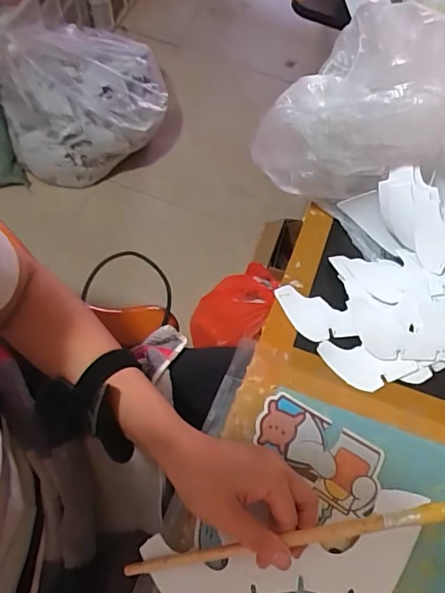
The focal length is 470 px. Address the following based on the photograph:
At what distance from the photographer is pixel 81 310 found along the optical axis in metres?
0.420

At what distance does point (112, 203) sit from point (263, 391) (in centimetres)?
112.7

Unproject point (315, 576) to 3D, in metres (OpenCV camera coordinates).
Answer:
(0.075, 0.226, 0.369)

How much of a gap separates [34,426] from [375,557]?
33.8 cm

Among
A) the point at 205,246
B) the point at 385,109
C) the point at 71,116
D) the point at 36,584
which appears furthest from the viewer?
the point at 205,246

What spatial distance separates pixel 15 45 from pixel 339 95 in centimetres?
109.9

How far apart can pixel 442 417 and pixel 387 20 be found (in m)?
0.350

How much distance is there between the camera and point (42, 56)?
1190 mm

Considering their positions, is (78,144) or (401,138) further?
(78,144)

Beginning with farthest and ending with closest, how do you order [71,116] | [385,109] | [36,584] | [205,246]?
[205,246] → [71,116] → [36,584] → [385,109]

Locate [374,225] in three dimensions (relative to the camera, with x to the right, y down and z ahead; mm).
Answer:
(157, -73, 493)

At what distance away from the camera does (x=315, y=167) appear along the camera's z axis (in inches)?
17.75

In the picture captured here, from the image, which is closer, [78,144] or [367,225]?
[367,225]

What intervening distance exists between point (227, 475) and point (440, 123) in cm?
33.4

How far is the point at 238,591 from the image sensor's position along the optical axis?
1.186 ft

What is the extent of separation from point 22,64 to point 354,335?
1154 mm

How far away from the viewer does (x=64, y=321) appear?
408 mm

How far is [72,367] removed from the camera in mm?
401

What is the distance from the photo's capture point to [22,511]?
44.9 centimetres

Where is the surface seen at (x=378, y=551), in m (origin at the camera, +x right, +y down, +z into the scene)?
(0.126, 0.206, 0.371)

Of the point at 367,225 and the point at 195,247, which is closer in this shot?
the point at 367,225

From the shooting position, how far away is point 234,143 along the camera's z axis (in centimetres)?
155.8

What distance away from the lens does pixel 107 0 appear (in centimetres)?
150.5
